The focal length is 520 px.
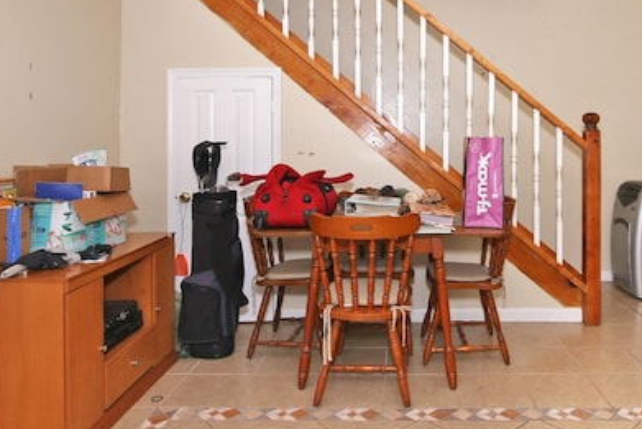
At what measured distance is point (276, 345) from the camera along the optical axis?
3.15 meters

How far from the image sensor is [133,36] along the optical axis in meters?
3.76

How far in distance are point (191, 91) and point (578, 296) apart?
312cm

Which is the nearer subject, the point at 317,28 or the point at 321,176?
the point at 321,176

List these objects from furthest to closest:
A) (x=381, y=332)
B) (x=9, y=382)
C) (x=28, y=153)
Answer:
(x=381, y=332) → (x=28, y=153) → (x=9, y=382)

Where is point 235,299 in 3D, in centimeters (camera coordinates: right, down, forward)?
(-50, 50, 322)

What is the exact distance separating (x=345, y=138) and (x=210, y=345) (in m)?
1.61

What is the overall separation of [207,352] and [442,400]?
1.40 m

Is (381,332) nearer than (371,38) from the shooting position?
Yes

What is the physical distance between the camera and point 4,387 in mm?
2140

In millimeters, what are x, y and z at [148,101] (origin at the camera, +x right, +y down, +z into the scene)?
(-1222, -823, 3803)

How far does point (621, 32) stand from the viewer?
13.9ft

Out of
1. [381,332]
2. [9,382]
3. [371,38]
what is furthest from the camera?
[371,38]

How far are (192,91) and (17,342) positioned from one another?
214cm

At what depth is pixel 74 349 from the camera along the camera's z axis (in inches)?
85.5

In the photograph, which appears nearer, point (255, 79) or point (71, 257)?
point (71, 257)

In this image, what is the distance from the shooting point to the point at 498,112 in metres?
4.39

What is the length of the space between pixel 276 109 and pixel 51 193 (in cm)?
161

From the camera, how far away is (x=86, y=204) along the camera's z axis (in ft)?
8.16

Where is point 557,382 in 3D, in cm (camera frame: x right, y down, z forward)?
(123, 86, 264)

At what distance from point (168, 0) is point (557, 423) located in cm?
354

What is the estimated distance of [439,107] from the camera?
441 cm

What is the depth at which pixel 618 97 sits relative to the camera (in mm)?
4313
